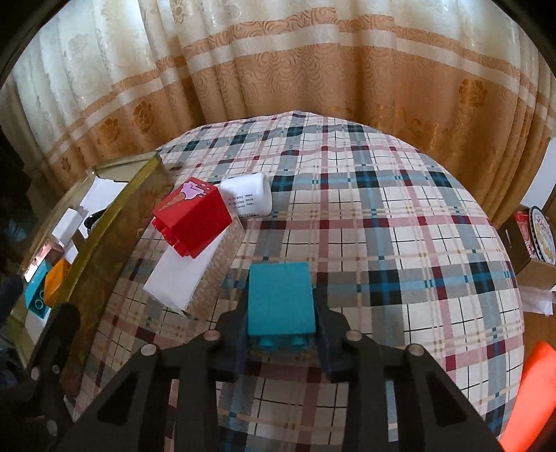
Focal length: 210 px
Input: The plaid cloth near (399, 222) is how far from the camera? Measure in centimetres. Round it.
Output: approximately 15 centimetres
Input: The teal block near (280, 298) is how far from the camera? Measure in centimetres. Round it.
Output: approximately 10 centimetres
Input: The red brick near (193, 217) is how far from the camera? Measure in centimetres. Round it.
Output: approximately 12 centimetres
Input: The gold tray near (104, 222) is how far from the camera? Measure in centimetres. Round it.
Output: approximately 14 centimetres
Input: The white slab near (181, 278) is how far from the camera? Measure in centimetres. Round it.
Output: approximately 12 centimetres
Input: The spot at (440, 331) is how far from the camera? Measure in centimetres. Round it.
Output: approximately 9 centimetres
